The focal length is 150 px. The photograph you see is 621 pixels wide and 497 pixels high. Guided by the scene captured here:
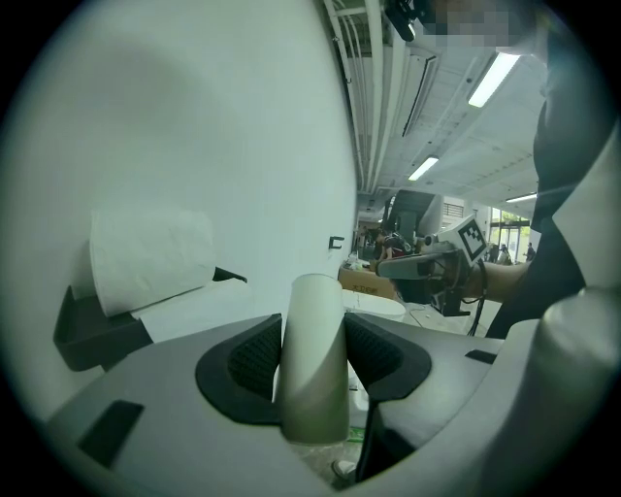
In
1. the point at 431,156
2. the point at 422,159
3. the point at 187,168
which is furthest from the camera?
the point at 422,159

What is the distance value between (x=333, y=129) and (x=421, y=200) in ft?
19.856

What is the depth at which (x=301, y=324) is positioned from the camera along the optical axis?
0.086 metres

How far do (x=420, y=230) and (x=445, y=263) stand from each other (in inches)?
271.51

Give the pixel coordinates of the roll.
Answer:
(149, 257)

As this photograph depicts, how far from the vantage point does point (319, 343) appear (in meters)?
0.077

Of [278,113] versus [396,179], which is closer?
[278,113]

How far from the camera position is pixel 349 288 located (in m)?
2.046

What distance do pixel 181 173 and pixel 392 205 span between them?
6.572m

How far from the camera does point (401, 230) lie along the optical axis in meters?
4.840

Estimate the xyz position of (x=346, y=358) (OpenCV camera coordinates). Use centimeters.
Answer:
(2.4, 7.3, 8.0)

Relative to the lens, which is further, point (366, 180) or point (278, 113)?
point (366, 180)

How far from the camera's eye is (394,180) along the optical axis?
159.05 inches

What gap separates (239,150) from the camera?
0.240m

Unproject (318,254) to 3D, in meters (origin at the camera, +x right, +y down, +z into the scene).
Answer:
(0.056, 0.054, 0.955)

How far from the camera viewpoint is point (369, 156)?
2.666 meters

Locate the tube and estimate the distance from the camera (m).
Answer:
(313,320), 0.084 m

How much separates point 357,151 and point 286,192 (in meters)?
2.822

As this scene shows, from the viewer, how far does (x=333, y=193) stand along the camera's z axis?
116.2cm
